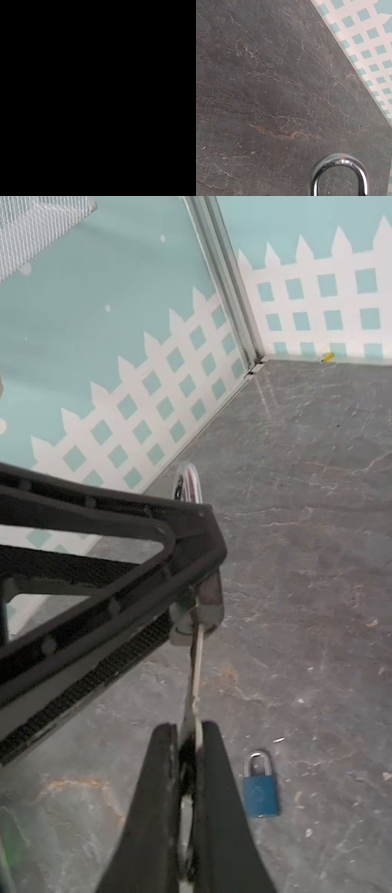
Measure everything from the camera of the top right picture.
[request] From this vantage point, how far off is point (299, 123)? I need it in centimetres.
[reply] 44.1 cm
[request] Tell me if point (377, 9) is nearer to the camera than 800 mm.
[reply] Yes
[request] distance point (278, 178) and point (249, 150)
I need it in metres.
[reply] 0.080 m
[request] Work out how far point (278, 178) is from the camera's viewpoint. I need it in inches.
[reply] 15.2 in
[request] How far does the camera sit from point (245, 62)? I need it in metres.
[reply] 0.378 m
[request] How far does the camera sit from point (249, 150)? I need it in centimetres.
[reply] 35.8 cm
